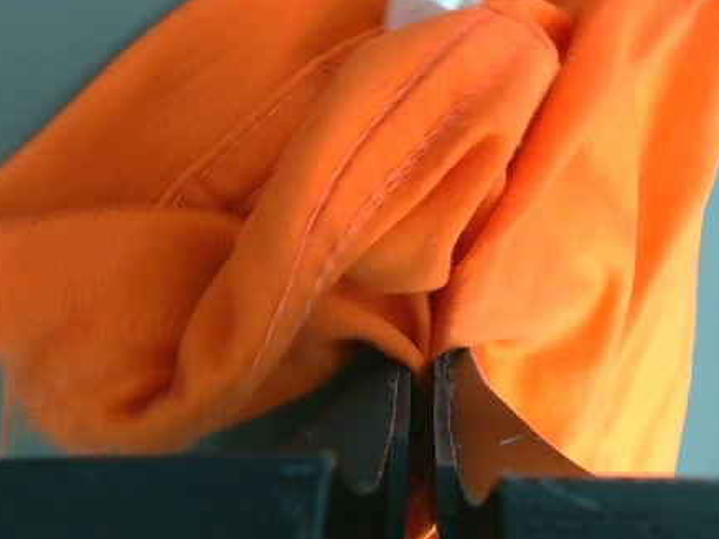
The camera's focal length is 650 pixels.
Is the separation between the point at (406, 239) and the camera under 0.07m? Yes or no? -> No.
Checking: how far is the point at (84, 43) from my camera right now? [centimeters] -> Its depth is about 9.4cm.
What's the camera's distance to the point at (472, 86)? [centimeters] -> 11.1cm from the camera.
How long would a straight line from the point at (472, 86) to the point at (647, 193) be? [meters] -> Somewhere around 0.080m.
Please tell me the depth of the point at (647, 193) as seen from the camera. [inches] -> It's about 6.5in away.
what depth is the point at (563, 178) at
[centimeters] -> Estimated at 13.0cm.
